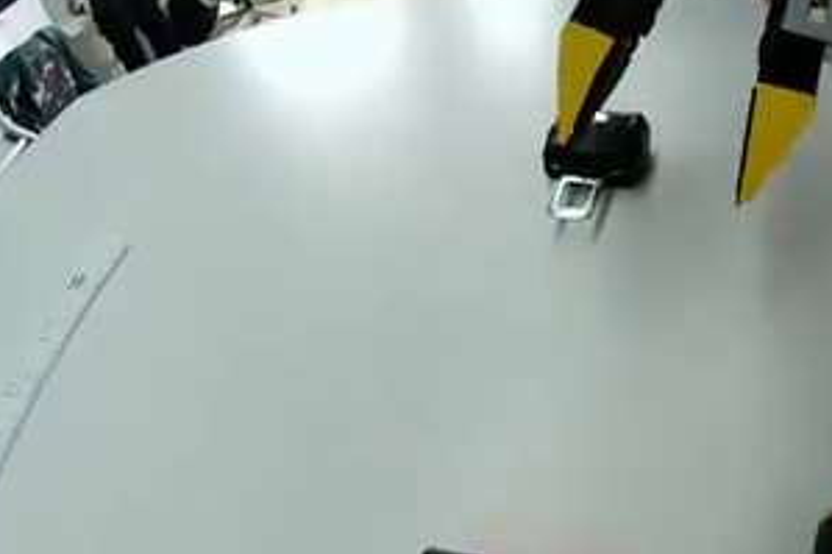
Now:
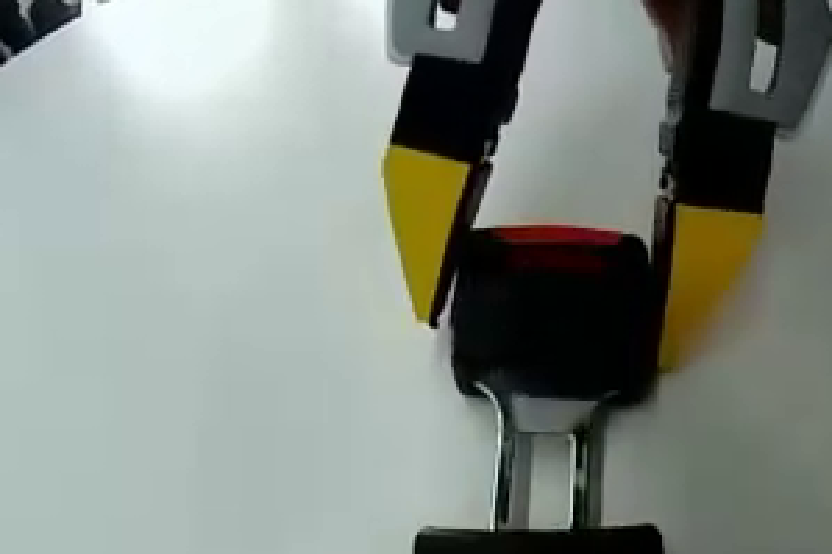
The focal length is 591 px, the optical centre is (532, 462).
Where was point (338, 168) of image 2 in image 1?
[437, 236]
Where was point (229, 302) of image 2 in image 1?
[336, 333]
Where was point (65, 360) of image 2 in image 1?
[194, 350]
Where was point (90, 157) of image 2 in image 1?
[231, 175]
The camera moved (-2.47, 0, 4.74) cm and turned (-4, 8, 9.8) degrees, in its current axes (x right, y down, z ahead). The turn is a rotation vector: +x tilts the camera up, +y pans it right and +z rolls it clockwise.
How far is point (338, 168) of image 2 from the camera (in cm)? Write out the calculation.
Match in image 1: (437, 236)
Lens distortion: too large to triangulate
Estimated depth: about 19.5 cm
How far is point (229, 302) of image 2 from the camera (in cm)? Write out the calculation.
Match in image 1: (336, 333)
Lens distortion: too large to triangulate
Estimated depth: about 17.4 cm
